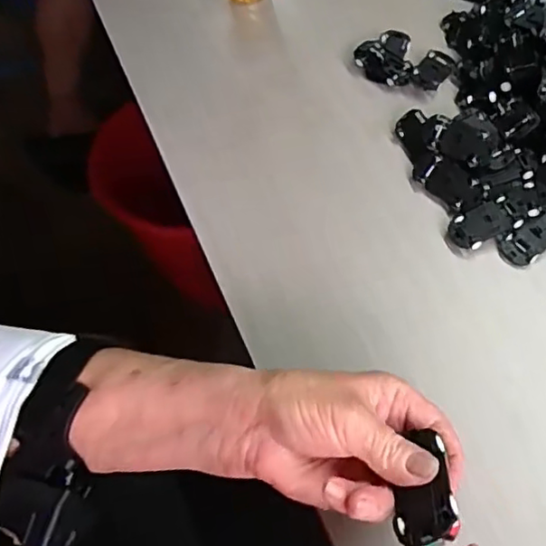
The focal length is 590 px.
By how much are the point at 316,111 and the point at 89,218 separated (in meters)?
0.958

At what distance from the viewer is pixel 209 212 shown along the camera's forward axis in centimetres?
51.3

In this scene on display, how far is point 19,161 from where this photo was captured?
4.597ft

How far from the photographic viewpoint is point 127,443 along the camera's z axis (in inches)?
14.02

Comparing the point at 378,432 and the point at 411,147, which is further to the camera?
the point at 411,147

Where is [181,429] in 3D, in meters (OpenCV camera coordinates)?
(-0.044, 0.084, 0.344)

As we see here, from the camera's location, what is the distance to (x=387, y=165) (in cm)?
50.7

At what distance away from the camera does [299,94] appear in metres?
0.568

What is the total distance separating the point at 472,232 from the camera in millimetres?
445

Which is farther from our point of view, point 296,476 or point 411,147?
point 411,147

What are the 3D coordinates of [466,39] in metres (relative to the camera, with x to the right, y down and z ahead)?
(0.192, -0.230, 0.543)

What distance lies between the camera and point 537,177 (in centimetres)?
45.7

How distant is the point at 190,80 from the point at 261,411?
0.397 meters

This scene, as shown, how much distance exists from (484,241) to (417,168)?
0.091 m

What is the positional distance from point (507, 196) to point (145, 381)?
29.9 centimetres

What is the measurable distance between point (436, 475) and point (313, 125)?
0.354 meters

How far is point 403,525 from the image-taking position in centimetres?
28.2

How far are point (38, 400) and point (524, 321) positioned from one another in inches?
12.36

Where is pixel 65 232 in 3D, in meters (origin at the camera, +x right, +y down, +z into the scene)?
(-0.427, -0.093, 1.424)

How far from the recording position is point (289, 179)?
0.521 metres
